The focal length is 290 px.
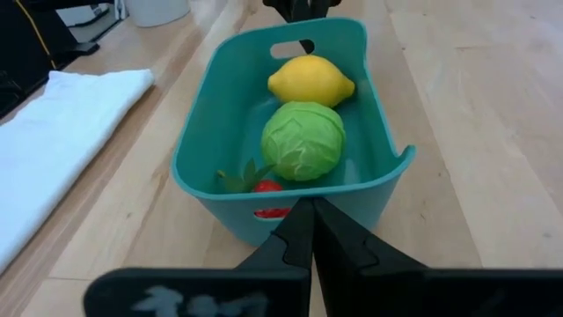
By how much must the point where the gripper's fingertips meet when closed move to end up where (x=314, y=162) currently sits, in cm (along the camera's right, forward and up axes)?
(0.8, 5.7, 1.7)

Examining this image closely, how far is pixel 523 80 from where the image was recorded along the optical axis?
0.227m

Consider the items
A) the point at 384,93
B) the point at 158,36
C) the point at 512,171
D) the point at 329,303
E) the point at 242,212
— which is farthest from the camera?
the point at 158,36

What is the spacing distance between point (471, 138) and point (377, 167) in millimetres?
88

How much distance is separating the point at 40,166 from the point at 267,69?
0.652 ft

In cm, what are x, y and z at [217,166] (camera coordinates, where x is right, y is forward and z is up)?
(-4.1, 17.9, -0.4)

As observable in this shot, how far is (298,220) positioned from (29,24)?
267.4cm

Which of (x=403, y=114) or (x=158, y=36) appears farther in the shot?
(x=158, y=36)

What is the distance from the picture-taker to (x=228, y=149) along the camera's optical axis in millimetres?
198

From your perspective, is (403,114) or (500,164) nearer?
(500,164)

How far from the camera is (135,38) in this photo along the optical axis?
1.385 feet

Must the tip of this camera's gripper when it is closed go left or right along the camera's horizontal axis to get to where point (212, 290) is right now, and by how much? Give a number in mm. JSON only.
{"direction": "left", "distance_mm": 19}

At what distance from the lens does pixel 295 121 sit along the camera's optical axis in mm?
170

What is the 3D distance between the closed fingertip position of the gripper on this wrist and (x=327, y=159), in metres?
0.064

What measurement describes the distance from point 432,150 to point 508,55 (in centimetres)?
14.5

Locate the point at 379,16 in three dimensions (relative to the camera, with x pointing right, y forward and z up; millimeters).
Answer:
(119, 351, 178)

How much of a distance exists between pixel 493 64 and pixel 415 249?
0.198 metres

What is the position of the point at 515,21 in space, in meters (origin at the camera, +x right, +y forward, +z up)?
(0.238, 0.291, 0.143)

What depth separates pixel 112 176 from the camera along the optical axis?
0.222 metres

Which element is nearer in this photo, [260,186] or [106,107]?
[260,186]

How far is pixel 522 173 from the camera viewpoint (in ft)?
0.561

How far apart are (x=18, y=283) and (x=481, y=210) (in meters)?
0.274

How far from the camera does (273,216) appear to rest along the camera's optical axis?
4.91 inches

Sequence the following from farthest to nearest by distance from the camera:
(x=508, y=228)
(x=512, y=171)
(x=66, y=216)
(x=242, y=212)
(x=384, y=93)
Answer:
1. (x=384, y=93)
2. (x=66, y=216)
3. (x=512, y=171)
4. (x=508, y=228)
5. (x=242, y=212)

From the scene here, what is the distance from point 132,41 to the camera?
1.361 ft

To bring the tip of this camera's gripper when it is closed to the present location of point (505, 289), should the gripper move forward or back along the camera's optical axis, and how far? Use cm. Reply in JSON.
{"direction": "back", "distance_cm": 7.5}

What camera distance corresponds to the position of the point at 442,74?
250 millimetres
